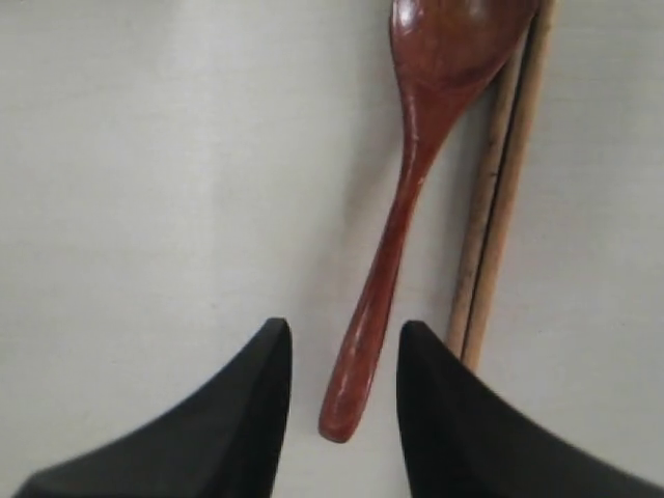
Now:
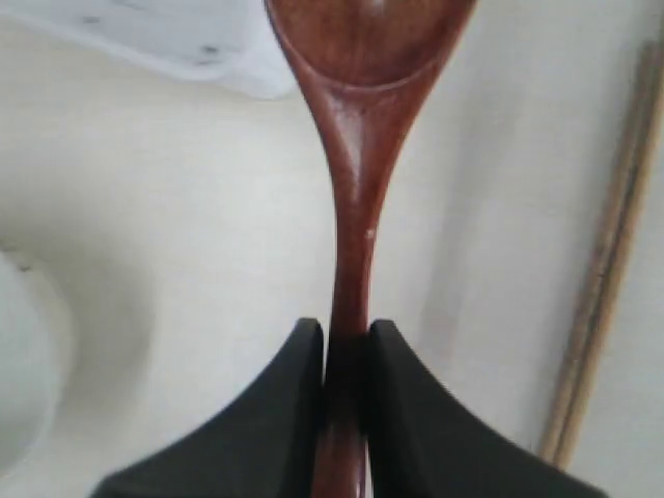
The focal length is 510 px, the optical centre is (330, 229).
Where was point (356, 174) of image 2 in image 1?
moved
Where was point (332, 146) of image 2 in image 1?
moved
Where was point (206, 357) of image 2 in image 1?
[22, 364]
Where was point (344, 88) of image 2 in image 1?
moved
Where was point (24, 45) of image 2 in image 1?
out of view
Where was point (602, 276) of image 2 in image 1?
[477, 177]
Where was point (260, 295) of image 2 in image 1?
[60, 280]
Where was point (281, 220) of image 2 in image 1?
[52, 181]
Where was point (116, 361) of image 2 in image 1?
out of view
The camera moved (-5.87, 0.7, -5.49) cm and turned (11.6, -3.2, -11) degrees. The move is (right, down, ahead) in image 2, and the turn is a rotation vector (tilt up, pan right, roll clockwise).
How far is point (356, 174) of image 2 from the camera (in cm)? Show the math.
Same point in image 1: it moved, so can't triangulate
Estimated depth ~ 10.1 cm
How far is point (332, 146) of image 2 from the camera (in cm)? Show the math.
Same point in image 1: it moved, so can't triangulate
Estimated depth ~ 10.1 cm
